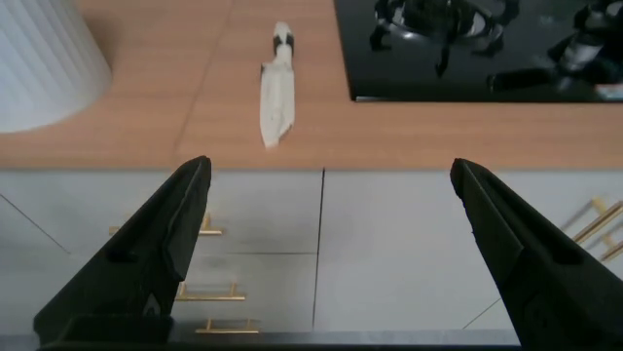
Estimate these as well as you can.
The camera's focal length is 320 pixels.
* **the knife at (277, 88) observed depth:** 39.1 cm
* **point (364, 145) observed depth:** 35.3 cm
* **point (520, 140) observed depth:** 36.5 cm
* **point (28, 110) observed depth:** 33.2 cm
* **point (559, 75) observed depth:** 44.3 cm
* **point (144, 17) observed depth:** 53.9 cm
